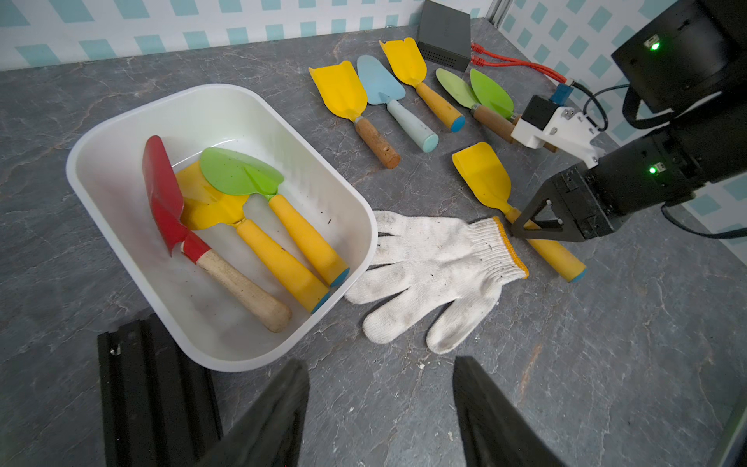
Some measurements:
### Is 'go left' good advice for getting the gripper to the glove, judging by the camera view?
no

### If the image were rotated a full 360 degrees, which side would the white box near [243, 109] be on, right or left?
left

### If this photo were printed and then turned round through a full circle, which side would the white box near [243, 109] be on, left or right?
left

